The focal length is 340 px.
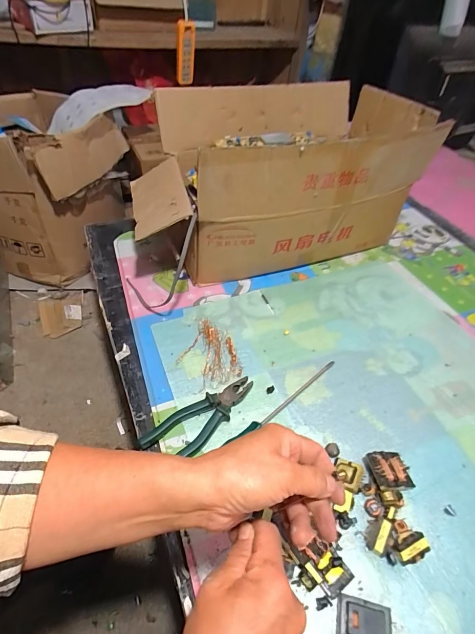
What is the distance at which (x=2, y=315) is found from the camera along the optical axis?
1.009 meters

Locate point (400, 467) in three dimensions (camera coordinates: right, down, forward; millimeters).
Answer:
(233, 215, 482)

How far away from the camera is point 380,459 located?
0.480 meters

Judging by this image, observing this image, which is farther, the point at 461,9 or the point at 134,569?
the point at 461,9

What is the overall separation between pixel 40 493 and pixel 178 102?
82.7 cm

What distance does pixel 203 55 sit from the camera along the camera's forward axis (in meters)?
1.268

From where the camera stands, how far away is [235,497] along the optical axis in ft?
0.767

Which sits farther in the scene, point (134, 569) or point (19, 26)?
point (19, 26)

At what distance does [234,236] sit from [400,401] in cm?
42.4

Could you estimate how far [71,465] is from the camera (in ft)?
0.808

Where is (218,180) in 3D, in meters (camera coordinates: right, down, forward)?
(-0.031, -0.231, 0.568)

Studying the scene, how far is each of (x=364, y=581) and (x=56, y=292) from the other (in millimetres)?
1115

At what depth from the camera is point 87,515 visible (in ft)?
0.772

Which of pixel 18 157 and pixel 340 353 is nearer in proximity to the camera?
pixel 340 353

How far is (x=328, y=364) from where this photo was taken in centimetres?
62.0

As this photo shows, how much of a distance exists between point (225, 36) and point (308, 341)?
4.401 feet

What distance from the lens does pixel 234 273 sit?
757 millimetres

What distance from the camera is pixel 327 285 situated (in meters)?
0.774

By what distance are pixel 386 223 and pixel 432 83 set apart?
34.68 inches

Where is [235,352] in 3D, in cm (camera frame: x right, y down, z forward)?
(-0.4, 6.5, 62.6)

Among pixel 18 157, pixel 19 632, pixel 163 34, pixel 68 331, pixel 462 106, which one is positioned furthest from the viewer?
pixel 462 106

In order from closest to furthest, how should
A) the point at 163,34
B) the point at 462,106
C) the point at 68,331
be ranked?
1. the point at 68,331
2. the point at 163,34
3. the point at 462,106

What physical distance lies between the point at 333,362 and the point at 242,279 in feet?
0.933
